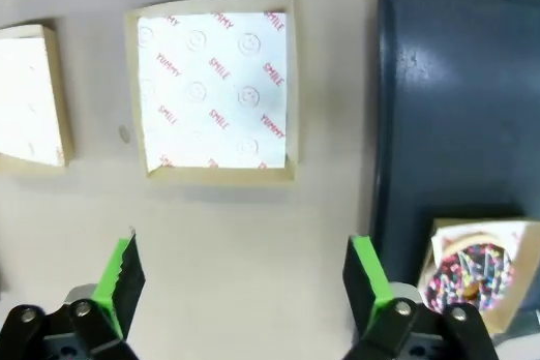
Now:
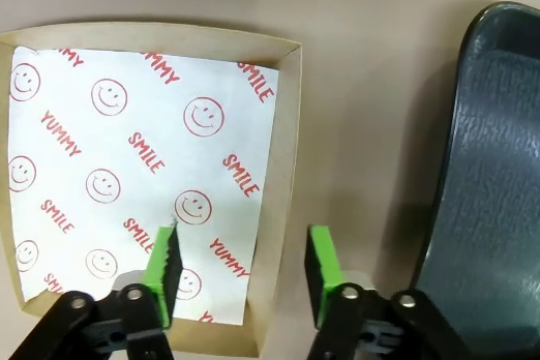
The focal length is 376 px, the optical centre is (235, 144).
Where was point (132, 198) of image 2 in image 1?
[213, 97]
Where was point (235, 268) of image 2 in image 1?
[276, 132]
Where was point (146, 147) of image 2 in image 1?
[219, 65]
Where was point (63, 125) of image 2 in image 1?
[169, 60]
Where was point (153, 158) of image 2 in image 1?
[224, 71]
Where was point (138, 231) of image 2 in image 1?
[217, 116]
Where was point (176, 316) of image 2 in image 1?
[243, 167]
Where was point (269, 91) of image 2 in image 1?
[282, 25]
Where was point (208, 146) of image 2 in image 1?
[254, 60]
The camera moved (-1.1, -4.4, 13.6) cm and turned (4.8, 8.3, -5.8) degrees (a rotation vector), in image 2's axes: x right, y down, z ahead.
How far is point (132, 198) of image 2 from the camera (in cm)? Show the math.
Match in image 1: (213, 97)
Lens distortion: small
Corrected for the turn = (213, 97) rotated by (-4.8, -8.3, 5.8) degrees = (161, 123)
Parallax in y = 123 - 198 = -75 px
Pixels from centre = 123 - 144 = -21 px
Depth = (focal length * move down - pixels from centre * move ahead) / parallax = (376 * (-4.4) - (-21) * 13.6) / (-75) = (-1654.4 - (-285.6)) / (-75) = -1368.8 / (-75) = 18.3 cm
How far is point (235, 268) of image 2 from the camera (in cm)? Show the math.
Match in image 1: (276, 132)
Lens distortion: small
Corrected for the turn = (276, 132) rotated by (-4.8, -8.3, 5.8) degrees = (221, 165)
Parallax in y = 165 - 268 = -103 px
Pixels from centre = 165 - 144 = 21 px
Depth = (focal length * move down - pixels from centre * move ahead) / parallax = (376 * (-4.4) - 21 * 13.6) / (-103) = (-1654.4 - 285.6) / (-103) = -1940 / (-103) = 18.8 cm
